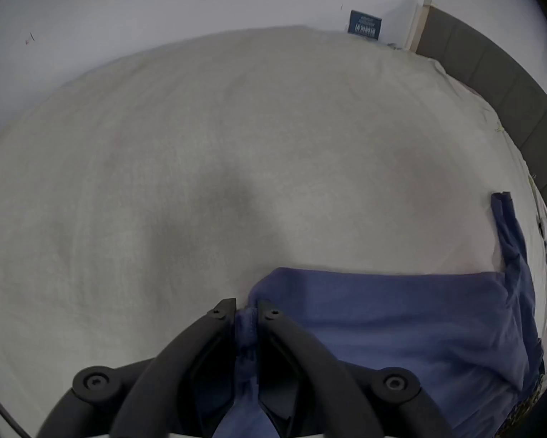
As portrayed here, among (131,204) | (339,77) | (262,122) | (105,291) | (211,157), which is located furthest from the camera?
(339,77)

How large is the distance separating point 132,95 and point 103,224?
22.8cm

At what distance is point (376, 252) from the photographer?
0.490ft

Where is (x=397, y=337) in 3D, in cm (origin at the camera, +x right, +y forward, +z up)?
(9.4, 11.6, -8.6)

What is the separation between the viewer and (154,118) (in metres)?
0.19

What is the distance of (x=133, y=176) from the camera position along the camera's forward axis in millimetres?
154

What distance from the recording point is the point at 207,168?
6.49 inches

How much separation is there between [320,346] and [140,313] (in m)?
0.12

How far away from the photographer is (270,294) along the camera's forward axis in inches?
4.87

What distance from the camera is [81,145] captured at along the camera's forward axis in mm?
168

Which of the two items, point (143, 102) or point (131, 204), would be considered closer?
point (131, 204)

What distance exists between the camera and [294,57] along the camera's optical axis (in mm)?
307

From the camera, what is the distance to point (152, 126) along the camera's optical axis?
0.19 m

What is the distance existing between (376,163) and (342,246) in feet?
0.35

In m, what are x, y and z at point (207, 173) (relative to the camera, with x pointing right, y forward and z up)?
(-0.056, 0.163, 0.039)

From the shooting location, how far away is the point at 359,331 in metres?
0.12

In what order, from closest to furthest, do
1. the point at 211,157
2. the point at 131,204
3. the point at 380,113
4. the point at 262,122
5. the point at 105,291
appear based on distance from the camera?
the point at 105,291
the point at 131,204
the point at 211,157
the point at 262,122
the point at 380,113

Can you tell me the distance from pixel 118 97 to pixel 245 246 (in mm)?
319

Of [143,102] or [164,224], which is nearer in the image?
[164,224]

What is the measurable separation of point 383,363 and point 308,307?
0.244 feet

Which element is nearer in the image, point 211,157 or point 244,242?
point 244,242

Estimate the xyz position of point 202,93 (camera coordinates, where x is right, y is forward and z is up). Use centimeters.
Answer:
(-8.9, 22.1, 16.6)

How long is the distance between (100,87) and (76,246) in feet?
1.24
